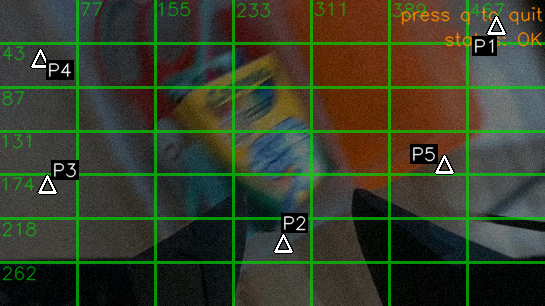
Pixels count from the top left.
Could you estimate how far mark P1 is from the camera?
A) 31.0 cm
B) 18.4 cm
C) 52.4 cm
A) 31.0 cm
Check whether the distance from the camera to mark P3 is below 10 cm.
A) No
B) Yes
A) No
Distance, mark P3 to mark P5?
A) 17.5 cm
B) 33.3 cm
B) 33.3 cm
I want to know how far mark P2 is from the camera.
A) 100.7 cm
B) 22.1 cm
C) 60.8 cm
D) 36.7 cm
B) 22.1 cm
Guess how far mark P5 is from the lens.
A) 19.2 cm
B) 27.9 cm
B) 27.9 cm
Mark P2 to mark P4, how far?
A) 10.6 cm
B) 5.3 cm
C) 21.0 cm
C) 21.0 cm
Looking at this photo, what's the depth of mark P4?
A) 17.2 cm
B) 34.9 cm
A) 17.2 cm
